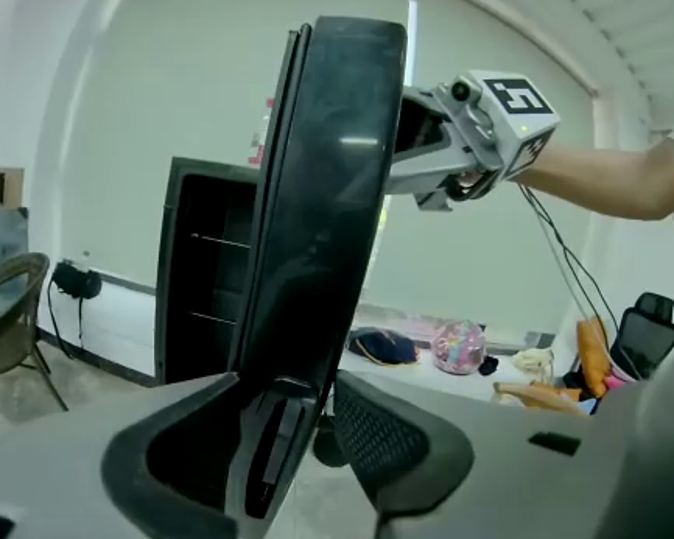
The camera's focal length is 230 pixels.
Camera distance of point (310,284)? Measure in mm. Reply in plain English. The camera is separated from point (310,284) by 91 millimeters.
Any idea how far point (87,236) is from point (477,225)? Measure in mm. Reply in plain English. Measured in 3D, the distance from point (87,236) to point (477,225) is 2139 millimeters.
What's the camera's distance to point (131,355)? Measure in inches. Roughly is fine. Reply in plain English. The estimated depth of point (131,355) from the camera is 32 inches.
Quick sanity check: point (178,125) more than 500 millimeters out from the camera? yes
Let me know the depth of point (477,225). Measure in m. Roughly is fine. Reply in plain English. The range from the camera to point (477,225) is 1.21 meters.
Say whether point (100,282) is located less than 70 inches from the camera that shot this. yes
